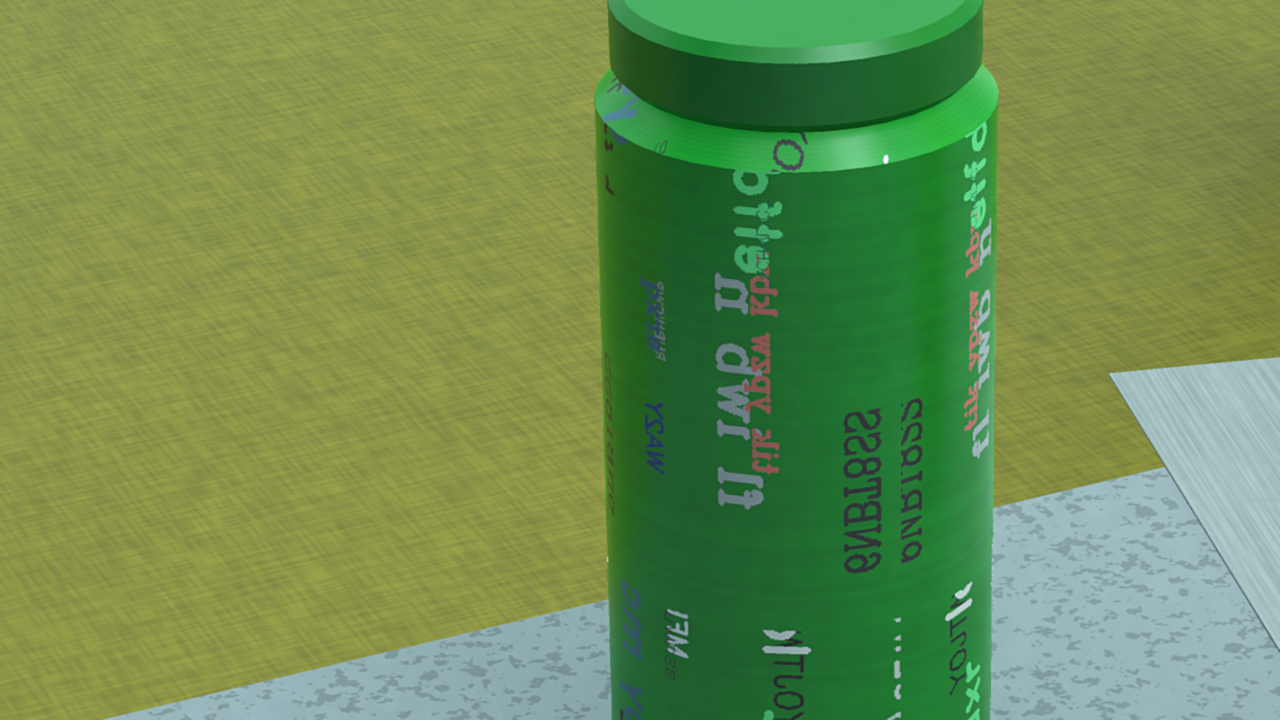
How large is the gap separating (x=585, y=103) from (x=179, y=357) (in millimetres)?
438

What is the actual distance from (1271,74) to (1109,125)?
139mm

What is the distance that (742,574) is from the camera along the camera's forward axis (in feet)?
2.535

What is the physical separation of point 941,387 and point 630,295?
0.055 metres

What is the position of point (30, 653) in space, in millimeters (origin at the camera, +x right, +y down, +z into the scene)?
(-307, 148, 2273)

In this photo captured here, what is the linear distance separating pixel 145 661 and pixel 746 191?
5.100 ft

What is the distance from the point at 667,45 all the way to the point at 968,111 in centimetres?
5.3

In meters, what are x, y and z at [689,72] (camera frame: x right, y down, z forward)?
(0.008, -0.047, 0.740)

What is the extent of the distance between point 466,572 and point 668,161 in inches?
63.13

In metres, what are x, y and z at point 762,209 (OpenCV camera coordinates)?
(0.020, -0.025, 0.742)

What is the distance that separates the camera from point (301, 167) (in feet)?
9.298

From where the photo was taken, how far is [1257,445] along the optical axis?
933 mm

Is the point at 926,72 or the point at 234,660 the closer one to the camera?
the point at 926,72

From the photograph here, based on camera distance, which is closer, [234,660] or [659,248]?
[659,248]

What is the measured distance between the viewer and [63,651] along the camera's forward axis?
2.274 metres

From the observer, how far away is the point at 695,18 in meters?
0.747

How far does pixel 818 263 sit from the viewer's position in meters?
0.746

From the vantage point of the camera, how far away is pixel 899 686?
785 millimetres

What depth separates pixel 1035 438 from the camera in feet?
8.093

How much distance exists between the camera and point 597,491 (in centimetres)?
242.1
